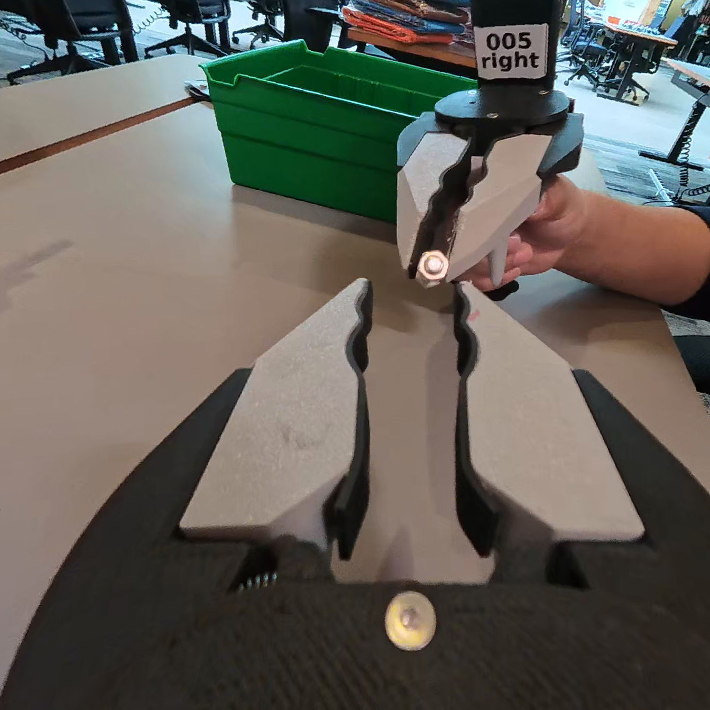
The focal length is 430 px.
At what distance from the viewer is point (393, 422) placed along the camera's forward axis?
24.1 centimetres

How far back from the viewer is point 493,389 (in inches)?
3.40

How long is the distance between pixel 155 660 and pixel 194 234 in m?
0.351

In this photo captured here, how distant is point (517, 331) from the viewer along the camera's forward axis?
0.102 metres

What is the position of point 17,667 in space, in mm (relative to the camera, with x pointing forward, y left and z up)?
(59, 38, -36)

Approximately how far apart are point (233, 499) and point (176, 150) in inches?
19.72

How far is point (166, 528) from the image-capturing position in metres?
0.070

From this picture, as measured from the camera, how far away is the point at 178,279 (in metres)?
0.317

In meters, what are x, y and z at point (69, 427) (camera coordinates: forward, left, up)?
(0.229, 0.133, -0.033)

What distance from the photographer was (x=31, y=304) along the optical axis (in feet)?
0.945

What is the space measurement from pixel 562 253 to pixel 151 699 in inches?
12.50

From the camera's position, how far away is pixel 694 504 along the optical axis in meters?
0.062

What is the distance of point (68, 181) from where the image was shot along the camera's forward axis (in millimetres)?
403

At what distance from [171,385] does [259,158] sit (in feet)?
0.813

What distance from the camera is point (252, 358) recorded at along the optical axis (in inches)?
10.55

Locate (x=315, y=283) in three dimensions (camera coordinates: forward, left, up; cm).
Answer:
(32.7, 2.7, 5.6)

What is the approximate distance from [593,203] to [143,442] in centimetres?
32.3
